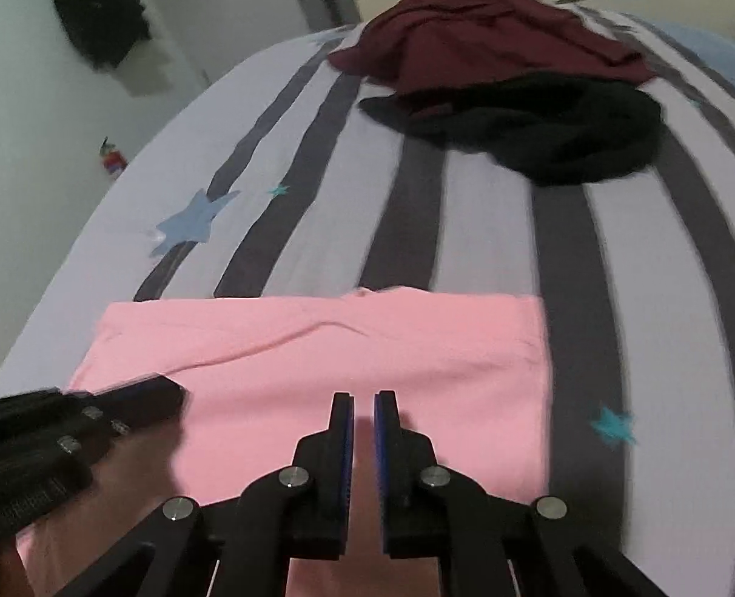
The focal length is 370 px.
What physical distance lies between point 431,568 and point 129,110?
2206 mm

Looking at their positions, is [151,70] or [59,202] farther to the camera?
[151,70]

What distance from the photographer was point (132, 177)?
1.568ft

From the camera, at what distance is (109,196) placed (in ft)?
1.55

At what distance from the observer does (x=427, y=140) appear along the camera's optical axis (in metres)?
0.27

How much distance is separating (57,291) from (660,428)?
56.0 centimetres

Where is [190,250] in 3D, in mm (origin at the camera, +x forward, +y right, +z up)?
(278, -142, 39)

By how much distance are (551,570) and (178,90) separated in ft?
8.12

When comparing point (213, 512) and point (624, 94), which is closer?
point (213, 512)

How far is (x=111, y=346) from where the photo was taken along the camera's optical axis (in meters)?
0.22

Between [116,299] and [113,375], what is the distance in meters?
0.10

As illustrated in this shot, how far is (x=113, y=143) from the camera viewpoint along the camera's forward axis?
146.5 centimetres

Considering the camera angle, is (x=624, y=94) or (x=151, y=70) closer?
(x=624, y=94)

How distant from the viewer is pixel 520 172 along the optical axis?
22.2 cm

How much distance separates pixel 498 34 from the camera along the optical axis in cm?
26.9

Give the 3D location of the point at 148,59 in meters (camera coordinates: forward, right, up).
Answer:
(1.539, -1.233, 1.369)

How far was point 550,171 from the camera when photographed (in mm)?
204

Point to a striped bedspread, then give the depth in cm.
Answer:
[481,225], 20.4 cm
